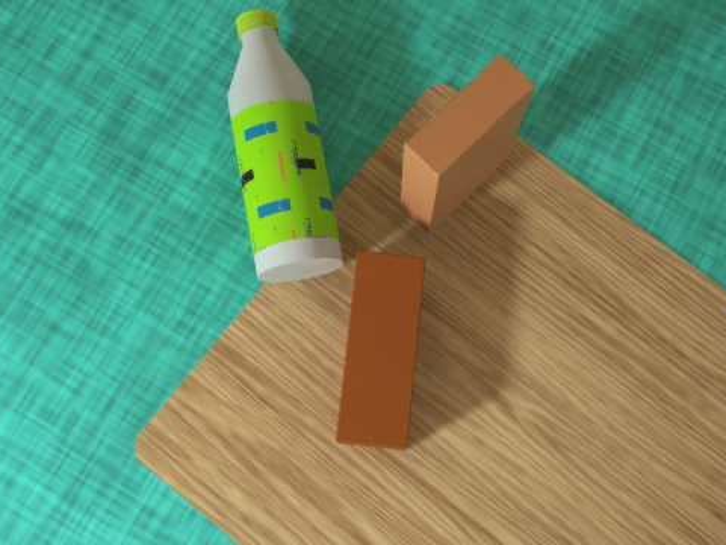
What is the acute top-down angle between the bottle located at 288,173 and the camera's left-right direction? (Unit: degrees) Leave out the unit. 79
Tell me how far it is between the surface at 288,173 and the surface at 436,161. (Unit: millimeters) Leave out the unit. 126
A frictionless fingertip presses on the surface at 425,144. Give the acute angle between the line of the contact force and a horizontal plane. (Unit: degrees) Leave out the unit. 90
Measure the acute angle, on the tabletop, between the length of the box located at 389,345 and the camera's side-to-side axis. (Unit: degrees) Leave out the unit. 84
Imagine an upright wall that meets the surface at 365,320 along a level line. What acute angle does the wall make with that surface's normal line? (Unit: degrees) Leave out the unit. 0
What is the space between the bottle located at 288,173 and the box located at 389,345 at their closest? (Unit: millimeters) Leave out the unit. 9
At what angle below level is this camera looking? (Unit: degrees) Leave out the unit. 78
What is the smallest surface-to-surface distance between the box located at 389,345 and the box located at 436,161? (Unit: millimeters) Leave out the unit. 28
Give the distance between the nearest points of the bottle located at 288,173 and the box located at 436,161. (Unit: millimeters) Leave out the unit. 48
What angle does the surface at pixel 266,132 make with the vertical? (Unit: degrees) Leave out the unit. 81
